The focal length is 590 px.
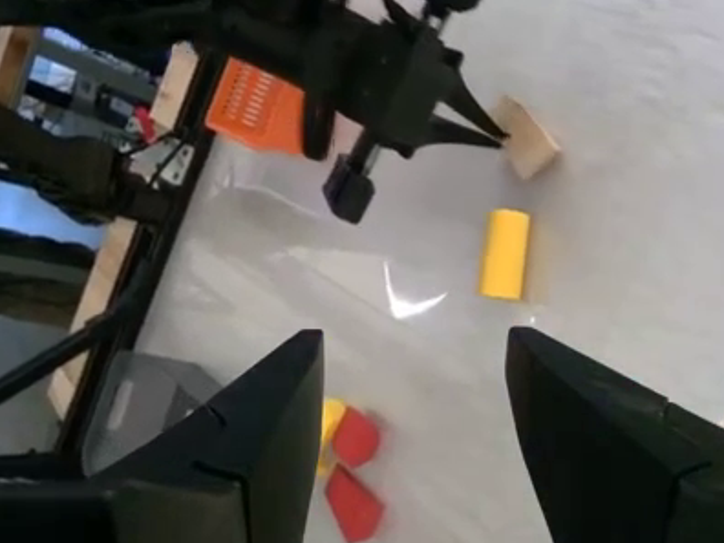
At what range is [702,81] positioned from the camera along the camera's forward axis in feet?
1.202

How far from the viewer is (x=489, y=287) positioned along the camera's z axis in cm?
41.6

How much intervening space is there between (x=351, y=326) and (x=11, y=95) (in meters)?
1.383

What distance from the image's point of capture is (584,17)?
428 mm

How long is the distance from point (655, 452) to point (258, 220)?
61.6 cm

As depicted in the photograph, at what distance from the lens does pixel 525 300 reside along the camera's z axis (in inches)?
16.79

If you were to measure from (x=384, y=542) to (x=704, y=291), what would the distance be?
305 mm

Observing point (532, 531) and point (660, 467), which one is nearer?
point (660, 467)

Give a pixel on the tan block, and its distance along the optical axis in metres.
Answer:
(532, 138), 0.431 metres

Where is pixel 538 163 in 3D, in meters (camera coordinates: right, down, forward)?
(0.128, -0.079, 0.425)

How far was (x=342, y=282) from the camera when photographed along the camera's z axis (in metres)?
0.553

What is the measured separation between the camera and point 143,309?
2.507 ft

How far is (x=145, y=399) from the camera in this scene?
0.658 m

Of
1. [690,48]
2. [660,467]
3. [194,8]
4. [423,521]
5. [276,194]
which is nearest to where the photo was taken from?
[660,467]

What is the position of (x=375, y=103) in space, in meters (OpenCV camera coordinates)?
(0.008, -0.096, 0.335)

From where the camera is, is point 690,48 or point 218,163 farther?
point 218,163

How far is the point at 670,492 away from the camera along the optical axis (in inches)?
2.33

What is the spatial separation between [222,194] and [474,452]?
436 millimetres
